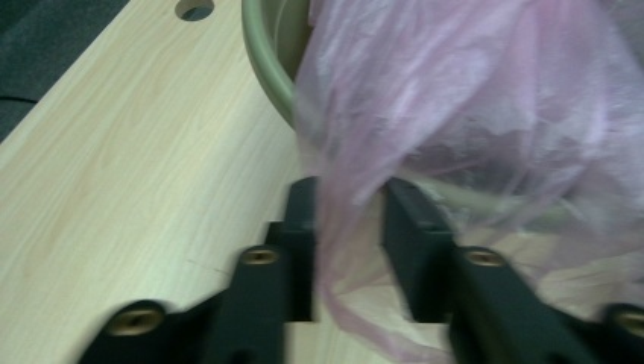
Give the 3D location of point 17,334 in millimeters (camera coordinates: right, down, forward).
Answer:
(-246, 125, 266)

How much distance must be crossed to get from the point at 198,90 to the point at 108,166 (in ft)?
0.398

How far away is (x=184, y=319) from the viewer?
0.063 m

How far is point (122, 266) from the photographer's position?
0.288m

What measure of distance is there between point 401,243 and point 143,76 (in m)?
0.389

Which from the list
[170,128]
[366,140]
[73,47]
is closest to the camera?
[366,140]

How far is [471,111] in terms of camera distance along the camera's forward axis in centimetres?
11.1

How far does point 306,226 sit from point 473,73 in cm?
8.1

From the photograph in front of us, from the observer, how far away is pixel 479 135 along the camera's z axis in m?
0.112

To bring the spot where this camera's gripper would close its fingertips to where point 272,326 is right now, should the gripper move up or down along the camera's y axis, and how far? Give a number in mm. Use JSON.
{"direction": "down", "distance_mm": 16}

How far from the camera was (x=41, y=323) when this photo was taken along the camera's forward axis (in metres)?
0.269

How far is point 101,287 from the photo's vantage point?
0.920 feet

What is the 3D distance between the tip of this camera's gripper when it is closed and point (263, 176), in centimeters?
22.1

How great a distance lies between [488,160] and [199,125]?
0.303 meters

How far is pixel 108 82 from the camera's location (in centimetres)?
37.0

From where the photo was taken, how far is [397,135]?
0.321ft

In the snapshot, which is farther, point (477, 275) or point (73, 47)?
point (73, 47)

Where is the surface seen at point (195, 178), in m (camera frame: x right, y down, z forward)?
(-0.123, -0.003, 0.322)

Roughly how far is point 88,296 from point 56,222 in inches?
3.22

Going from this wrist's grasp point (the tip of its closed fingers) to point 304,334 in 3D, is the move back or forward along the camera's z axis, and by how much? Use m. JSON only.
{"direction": "forward", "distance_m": 0.154}

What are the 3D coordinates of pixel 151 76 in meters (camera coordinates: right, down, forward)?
(-0.193, -0.120, 0.373)

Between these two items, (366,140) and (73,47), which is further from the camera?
(73,47)

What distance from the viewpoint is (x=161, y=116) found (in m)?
0.352

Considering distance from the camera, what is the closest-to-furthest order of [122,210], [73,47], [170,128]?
1. [122,210]
2. [170,128]
3. [73,47]

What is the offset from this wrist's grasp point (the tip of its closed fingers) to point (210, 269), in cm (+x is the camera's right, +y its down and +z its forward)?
(-10.7, 7.0, 17.4)

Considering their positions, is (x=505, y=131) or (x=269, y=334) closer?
(x=269, y=334)

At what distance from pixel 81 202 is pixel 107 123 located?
90mm
